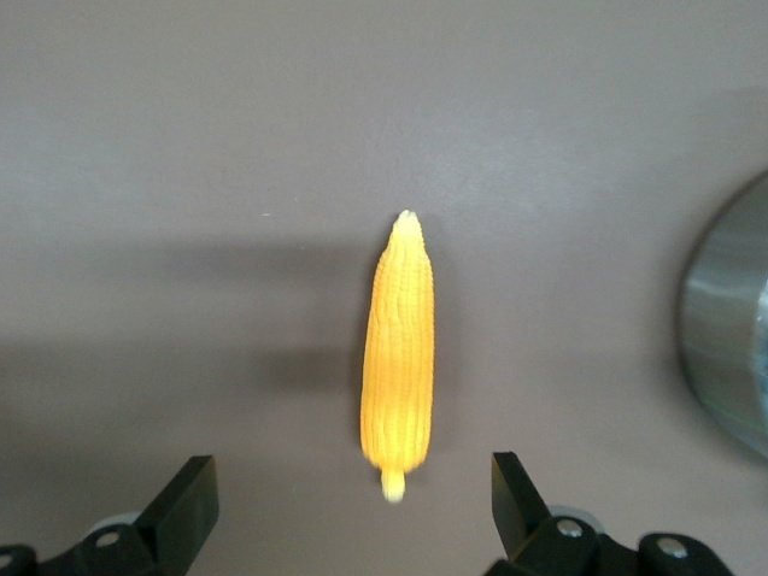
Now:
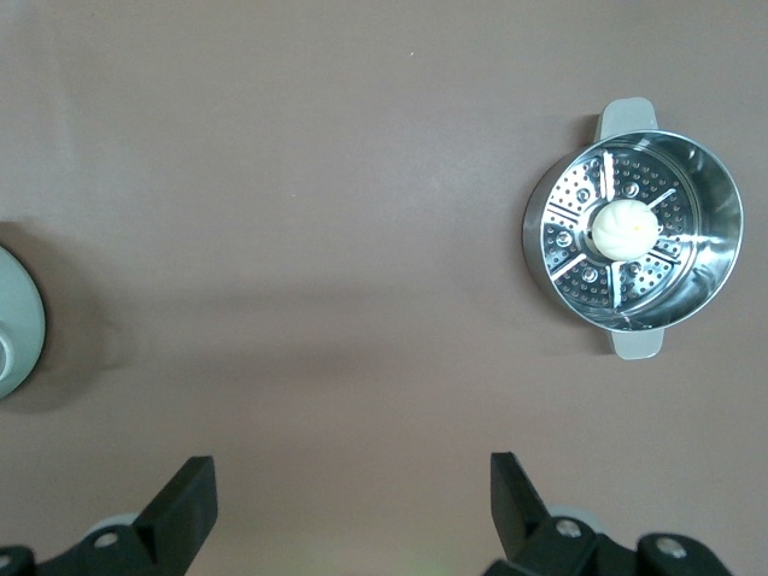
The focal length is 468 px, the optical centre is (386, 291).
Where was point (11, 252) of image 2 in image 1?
out of view
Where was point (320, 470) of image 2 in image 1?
out of view
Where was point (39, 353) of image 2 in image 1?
out of view
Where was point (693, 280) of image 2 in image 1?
out of view
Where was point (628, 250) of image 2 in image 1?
out of view
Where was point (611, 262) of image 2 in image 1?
out of view
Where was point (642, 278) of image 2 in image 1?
out of view
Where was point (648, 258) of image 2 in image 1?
out of view
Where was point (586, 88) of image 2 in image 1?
out of view
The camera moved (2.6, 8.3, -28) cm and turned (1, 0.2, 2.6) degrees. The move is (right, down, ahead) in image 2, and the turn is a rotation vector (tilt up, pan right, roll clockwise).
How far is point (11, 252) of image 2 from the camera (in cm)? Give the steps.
In image 1: out of view, so can't triangulate
Depth by eye ≈ 62.7 cm
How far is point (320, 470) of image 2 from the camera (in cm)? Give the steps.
In image 1: out of view, so can't triangulate
Depth by eye ≈ 67.0 cm
